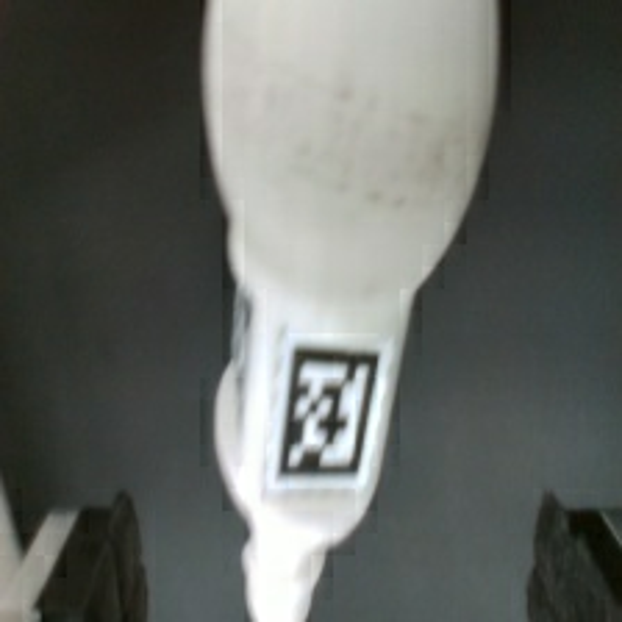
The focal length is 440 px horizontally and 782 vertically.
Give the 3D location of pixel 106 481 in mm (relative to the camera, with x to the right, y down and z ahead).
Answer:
(-73, 35, 154)

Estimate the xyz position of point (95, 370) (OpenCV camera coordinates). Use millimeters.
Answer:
(-73, 12, 147)

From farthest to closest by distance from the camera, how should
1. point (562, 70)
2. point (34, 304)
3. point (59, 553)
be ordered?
point (34, 304)
point (562, 70)
point (59, 553)

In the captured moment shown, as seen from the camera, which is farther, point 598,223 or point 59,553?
point 598,223

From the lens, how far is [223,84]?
0.267ft

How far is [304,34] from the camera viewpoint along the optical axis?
7.5 cm

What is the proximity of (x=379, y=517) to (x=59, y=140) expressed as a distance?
122 millimetres

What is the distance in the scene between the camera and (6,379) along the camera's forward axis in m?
0.15

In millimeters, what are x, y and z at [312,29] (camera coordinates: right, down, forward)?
(-1, -27, 75)

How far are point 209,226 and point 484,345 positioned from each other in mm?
87

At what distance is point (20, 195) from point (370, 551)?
13.1cm

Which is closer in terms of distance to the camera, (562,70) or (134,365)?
(562,70)

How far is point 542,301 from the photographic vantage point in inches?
5.16

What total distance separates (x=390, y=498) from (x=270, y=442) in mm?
62

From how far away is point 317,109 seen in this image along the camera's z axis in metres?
0.08

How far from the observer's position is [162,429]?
0.15 meters

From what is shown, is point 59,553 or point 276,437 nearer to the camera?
point 59,553

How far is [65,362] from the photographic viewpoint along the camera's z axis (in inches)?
5.81

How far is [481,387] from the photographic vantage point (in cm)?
13.7

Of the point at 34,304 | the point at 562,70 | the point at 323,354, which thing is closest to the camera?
the point at 323,354

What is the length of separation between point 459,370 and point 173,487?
98mm

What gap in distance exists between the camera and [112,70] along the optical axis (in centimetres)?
13.0
